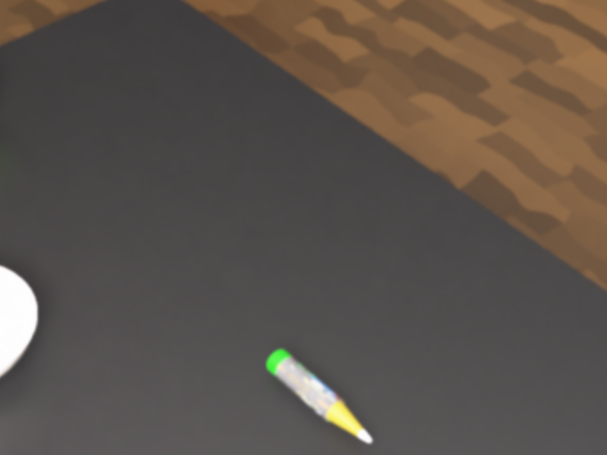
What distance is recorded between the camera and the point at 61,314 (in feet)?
3.127

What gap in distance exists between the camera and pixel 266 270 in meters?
0.992

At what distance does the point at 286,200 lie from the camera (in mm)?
1055

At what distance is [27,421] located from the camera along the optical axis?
34.46 inches

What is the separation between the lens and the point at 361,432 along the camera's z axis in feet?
2.815

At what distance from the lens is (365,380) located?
2.979 feet

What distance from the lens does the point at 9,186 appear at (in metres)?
1.065

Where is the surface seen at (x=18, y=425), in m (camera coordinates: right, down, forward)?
(-0.212, 0.148, 0.873)

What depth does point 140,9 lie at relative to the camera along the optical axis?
4.180 ft

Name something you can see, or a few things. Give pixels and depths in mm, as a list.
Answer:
- marker (313, 391): 877 mm
